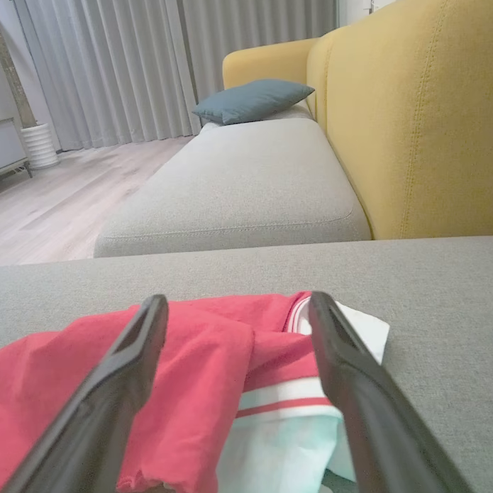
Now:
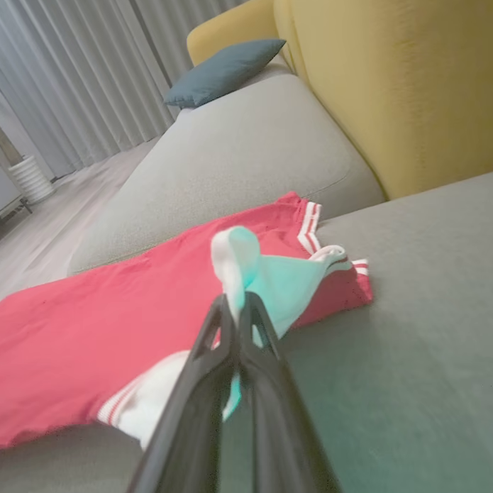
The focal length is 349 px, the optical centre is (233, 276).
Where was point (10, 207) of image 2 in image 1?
[12, 166]
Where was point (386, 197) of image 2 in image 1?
[372, 237]
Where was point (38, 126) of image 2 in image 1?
[58, 97]
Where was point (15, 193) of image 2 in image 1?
[21, 154]
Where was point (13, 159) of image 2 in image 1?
[27, 122]
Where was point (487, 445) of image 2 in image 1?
[410, 364]
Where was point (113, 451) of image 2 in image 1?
hidden
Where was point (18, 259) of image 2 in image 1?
[13, 218]
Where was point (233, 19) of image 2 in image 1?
[269, 55]
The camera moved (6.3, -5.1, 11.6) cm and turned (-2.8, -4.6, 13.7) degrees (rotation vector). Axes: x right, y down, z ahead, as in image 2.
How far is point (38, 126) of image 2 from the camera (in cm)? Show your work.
Match in image 1: (58, 97)
Lens distortion: small
Without the rotation = (58, 97) rotated by (2.8, 4.6, -13.7) degrees = (50, 126)
Parallax in x = 50 - 38 = 12 px
Pixels from centre = 50 - 233 = -183 px
Depth = (focal length * move right - pixels from centre * move ahead) / parallax = (349 * 6.3 - (-183) * 11.6) / 12 = (2198.7 - (-2122.8)) / 12 = 4321.5 / 12 = 360.1 cm
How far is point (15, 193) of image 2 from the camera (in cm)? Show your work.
Match in image 1: (21, 154)
Lens distortion: small
Without the rotation = (21, 154) rotated by (2.8, 4.6, -13.7) degrees = (31, 190)
Parallax in x = 31 - 15 = 16 px
Pixels from centre = 31 - 233 = -202 px
Depth = (focal length * move right - pixels from centre * move ahead) / parallax = (349 * 6.3 - (-202) * 11.6) / 16 = (2198.7 - (-2343.2)) / 16 = 4541.9 / 16 = 283.9 cm
